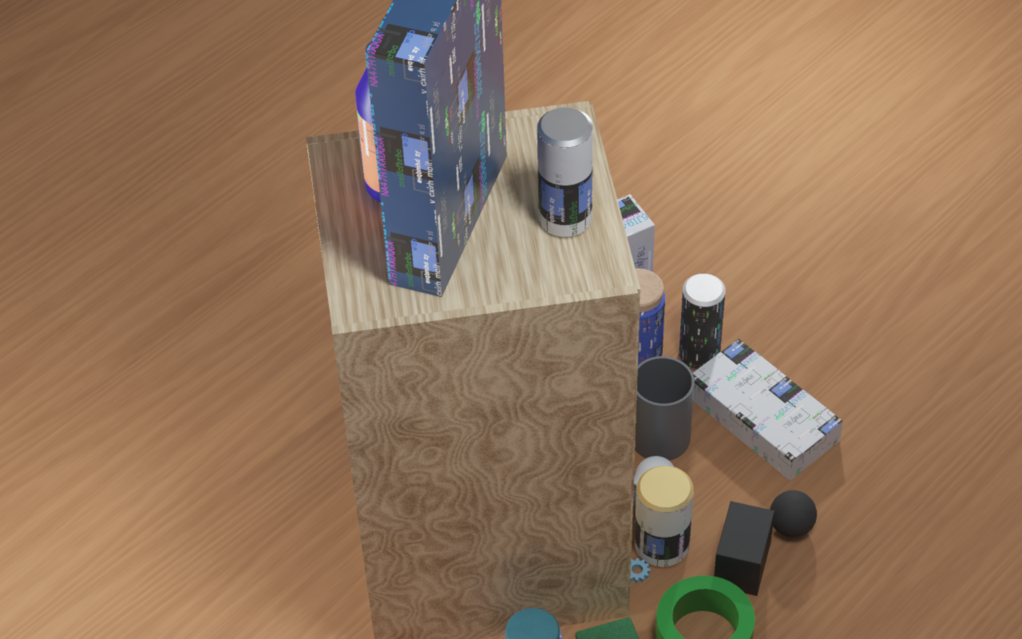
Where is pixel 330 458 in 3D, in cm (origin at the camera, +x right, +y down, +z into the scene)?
(-22.5, 17.3, 268.2)

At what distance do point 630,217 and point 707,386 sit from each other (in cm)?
23.5

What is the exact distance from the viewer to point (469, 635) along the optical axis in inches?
98.49

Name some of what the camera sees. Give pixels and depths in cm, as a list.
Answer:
- ball [794,513]: 255.0 cm
- box [744,546]: 250.1 cm

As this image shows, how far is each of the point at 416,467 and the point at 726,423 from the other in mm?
584

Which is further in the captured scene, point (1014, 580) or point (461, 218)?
point (1014, 580)

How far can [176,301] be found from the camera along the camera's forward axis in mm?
2853

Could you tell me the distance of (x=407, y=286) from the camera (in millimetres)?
2083

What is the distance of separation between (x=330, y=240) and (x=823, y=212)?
3.286 ft

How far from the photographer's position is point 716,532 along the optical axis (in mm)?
2598

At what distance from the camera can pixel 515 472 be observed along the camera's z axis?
89.37 inches

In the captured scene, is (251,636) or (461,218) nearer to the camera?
(461,218)

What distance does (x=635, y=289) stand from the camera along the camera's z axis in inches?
81.88

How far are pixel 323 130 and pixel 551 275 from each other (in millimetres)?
1029

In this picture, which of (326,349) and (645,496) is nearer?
(645,496)

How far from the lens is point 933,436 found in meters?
2.681

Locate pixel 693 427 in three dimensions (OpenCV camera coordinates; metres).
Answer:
(0.229, 0.136, 2.699)

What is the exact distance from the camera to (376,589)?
239.7cm
